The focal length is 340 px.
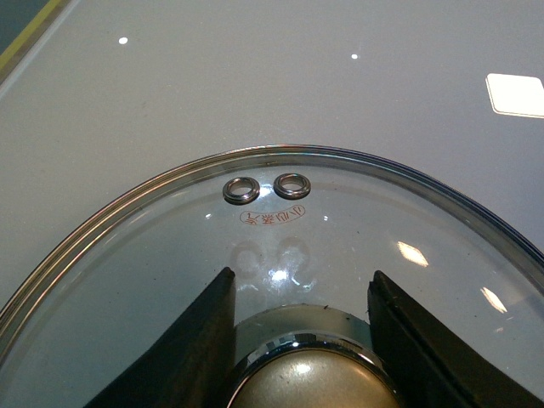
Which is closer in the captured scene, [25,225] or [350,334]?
[350,334]

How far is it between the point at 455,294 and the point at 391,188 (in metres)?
0.058

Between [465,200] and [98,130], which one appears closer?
[465,200]

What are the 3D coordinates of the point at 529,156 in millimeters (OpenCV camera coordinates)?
(149, -30, 194)

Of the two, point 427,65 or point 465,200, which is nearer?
point 465,200

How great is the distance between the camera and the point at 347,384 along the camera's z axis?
0.070 metres

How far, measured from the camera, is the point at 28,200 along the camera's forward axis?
177 millimetres

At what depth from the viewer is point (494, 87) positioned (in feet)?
0.749

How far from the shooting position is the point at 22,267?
0.512 ft

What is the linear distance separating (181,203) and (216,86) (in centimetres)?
9.7

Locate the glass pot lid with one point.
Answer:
(273, 222)

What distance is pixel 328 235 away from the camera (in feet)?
0.534

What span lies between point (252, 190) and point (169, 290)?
0.198ft

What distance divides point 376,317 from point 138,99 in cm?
19.7

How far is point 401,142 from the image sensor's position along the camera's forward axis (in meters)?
0.197

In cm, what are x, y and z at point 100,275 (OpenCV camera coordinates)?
(-7.8, 3.0, 15.4)

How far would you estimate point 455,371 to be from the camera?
6.2 centimetres

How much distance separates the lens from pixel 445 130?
20.5cm
